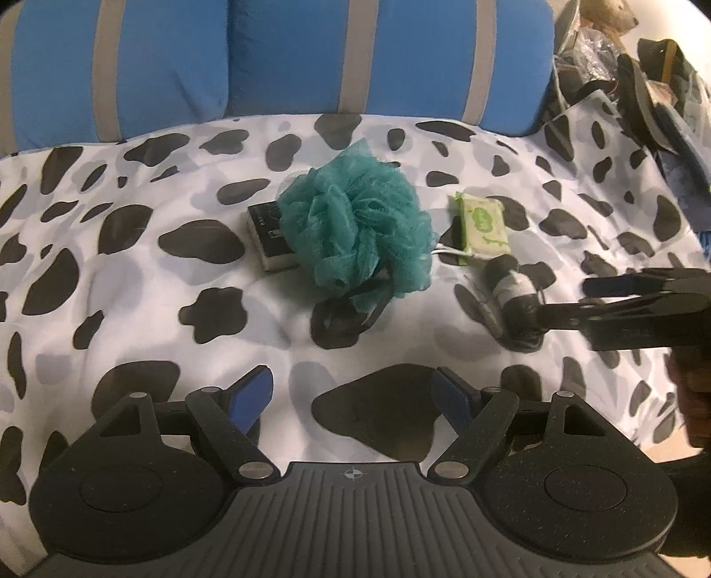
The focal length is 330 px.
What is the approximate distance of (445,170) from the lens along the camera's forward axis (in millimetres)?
426

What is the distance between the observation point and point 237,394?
10.7 centimetres

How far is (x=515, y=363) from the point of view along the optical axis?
261mm

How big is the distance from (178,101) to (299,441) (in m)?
0.466

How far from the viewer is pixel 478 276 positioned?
319mm

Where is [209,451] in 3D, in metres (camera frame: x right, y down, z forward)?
(-0.034, 0.037, 0.067)

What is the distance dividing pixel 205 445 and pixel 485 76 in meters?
0.617

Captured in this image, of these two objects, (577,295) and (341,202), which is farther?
(577,295)

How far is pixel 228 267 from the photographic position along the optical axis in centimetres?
28.5

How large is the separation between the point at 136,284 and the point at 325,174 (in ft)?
0.616

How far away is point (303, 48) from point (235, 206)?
0.897 feet

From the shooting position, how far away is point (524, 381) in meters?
0.251

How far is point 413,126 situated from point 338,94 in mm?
126

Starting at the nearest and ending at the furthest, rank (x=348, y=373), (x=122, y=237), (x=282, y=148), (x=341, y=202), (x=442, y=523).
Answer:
(x=442, y=523), (x=341, y=202), (x=348, y=373), (x=122, y=237), (x=282, y=148)

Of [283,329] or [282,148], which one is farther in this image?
[282,148]

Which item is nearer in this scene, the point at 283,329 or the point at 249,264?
the point at 283,329

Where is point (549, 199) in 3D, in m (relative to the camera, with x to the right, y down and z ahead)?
(0.281, -0.139, 0.400)

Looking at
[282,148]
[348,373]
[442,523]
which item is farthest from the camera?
[282,148]

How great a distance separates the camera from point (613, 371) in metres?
0.264

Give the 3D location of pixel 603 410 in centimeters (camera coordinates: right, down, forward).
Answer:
(24.7, 11.2, 24.3)

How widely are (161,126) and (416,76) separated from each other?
0.402 metres

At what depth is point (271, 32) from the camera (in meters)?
0.350

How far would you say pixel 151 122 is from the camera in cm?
37.7
